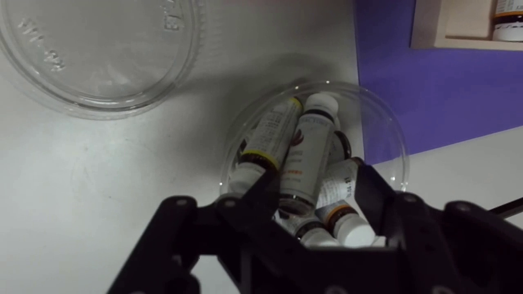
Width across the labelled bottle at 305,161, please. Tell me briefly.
Approximately 2.4 centimeters.
